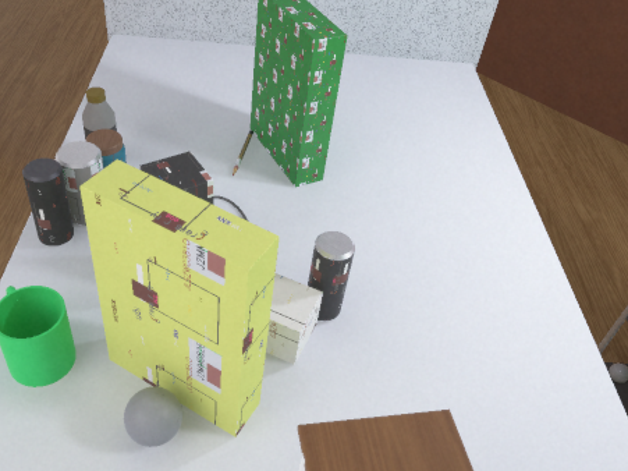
Q: I want to know how far the ball near x=152, y=417 is from the camera.
A. 0.684 metres
B. 0.449 metres
C. 1.042 metres
D. 1.587 metres
A: A.
Q: I want to know how far the spot at pixel x=308, y=137 is from the camera.
A. 2.529 metres
B. 3.969 metres
C. 1.027 metres
D. 1.612 metres
A: C.
Q: I want to know how far the can near x=330, y=271 is from the camera.
A. 0.110 metres
B. 0.417 metres
C. 0.214 metres
D. 0.813 metres
A: D.
Q: I want to know how far the mug near x=32, y=319 is from the camera.
A. 1.527 metres
B. 0.207 metres
C. 0.784 metres
D. 0.403 metres
A: C.
Q: I want to know how far the box near x=295, y=82 is from the camera.
A. 2.163 metres
B. 0.987 metres
C. 3.202 metres
D. 1.461 metres
A: B.
Q: I want to know how far the spot at pixel x=301, y=121 is from the camera.
A. 1.555 metres
B. 2.404 metres
C. 0.651 metres
D. 1.006 metres
A: D.
Q: what is distance between the mug near x=32, y=319 and the box near x=295, y=82
A. 0.313 metres
B. 0.526 metres
C. 0.883 metres
A: B.
Q: Please report the distance between the lens and the spot at pixel x=283, y=282.
A. 1.562 metres
B. 0.241 metres
C. 0.838 metres
D. 0.450 metres
A: C.
